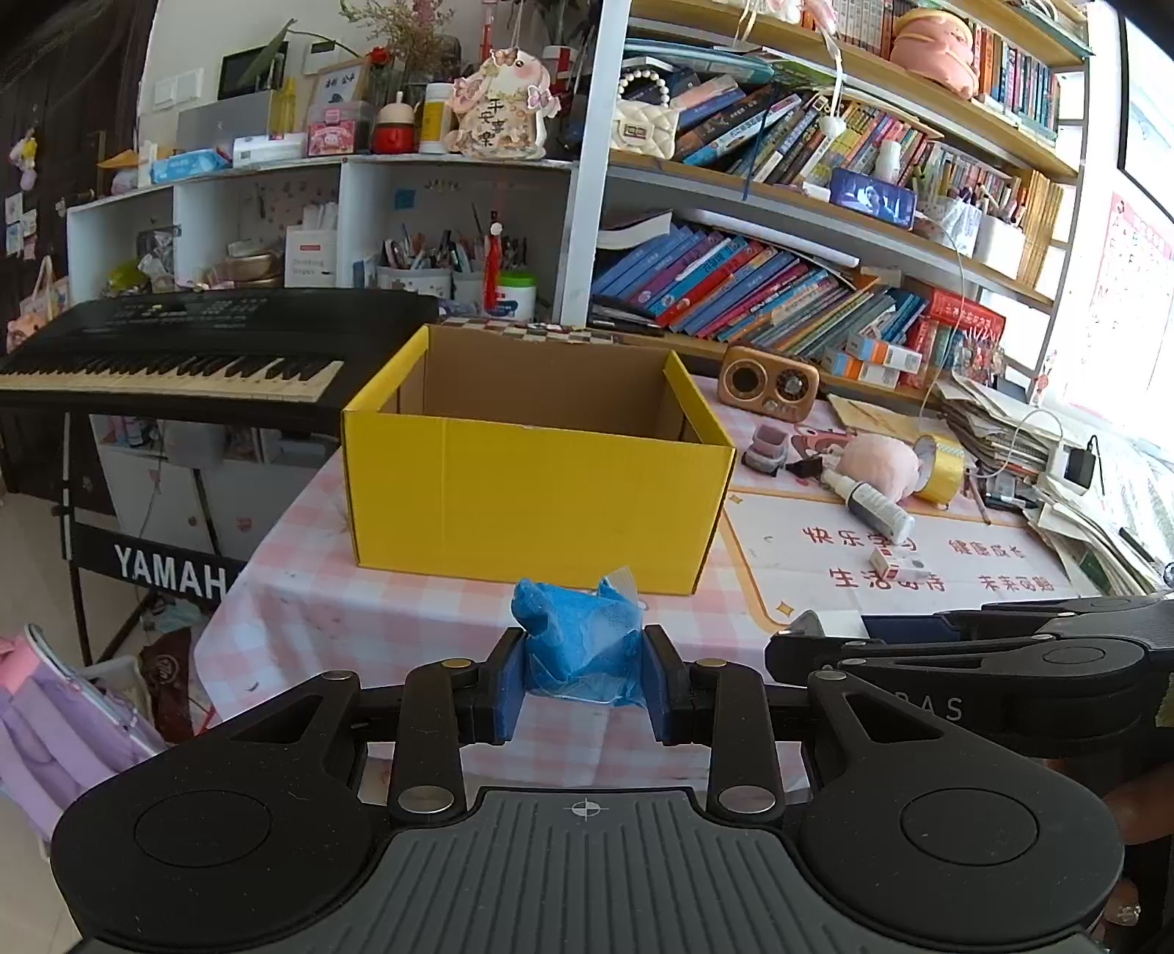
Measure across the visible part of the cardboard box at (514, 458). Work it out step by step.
True size ≈ 23.7 cm
Edges: (343, 441), (727, 480)
Apparent size = sqrt((727 - 343)^2 + (480 - 441)^2) = 386 px
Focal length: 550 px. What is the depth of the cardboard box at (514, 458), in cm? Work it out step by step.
Distance = focal length * true size / apparent size = 550 * 23.7 / 386 = 33.8 cm
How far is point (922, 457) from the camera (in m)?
0.590
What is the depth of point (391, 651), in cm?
35.4
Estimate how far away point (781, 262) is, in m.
0.842
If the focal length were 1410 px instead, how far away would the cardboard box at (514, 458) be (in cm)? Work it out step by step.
Distance = focal length * true size / apparent size = 1410 * 23.7 / 386 = 86.6 cm
